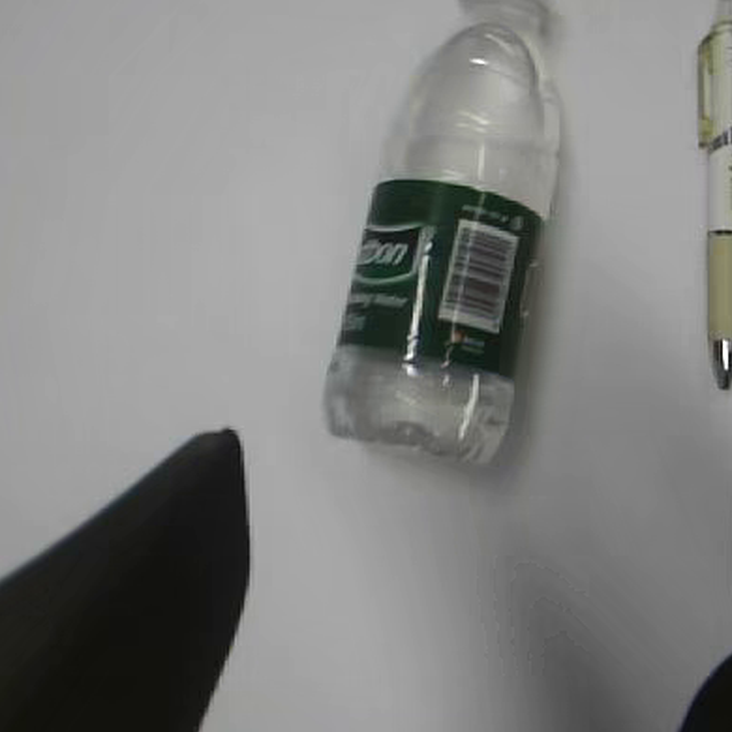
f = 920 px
the bottle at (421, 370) camera depth (centimetres): 27
the bottle side-to-side offset from the gripper axis (centimetres): left: 2
